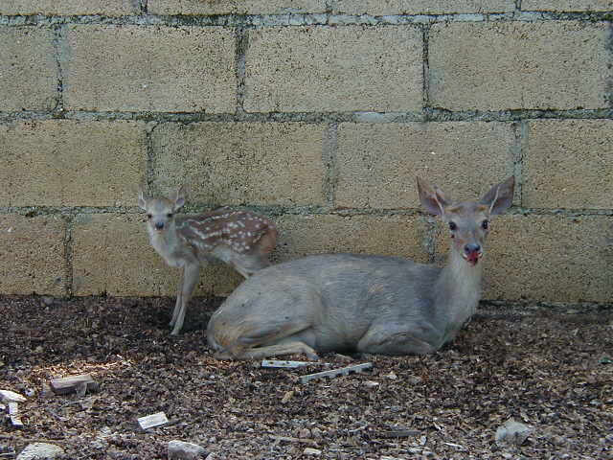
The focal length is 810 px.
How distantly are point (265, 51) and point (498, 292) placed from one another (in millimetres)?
2456

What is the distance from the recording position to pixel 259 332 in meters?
5.03

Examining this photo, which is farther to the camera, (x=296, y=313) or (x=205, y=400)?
(x=296, y=313)

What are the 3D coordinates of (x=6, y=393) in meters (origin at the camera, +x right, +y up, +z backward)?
(-1.59, -0.86, -4.27)

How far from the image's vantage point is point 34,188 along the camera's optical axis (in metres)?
6.09

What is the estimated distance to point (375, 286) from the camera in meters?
5.30

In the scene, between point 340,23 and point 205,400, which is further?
point 340,23

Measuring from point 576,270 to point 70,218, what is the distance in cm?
376

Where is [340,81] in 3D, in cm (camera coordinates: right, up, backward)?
(25, 107, -586)

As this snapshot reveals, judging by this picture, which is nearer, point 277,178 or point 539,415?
point 539,415

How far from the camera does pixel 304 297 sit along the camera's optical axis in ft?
16.9

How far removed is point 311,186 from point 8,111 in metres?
2.35

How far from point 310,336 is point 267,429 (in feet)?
4.50

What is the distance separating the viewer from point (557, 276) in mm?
5879

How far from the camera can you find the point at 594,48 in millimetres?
5699

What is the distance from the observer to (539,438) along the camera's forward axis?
3729mm

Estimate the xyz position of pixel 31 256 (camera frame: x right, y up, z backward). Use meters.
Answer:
(-2.09, -0.20, -6.13)

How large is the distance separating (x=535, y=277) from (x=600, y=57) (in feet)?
5.32

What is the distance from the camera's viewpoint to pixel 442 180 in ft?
19.3

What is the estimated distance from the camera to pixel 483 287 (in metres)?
5.96

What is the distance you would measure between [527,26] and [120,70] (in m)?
2.96
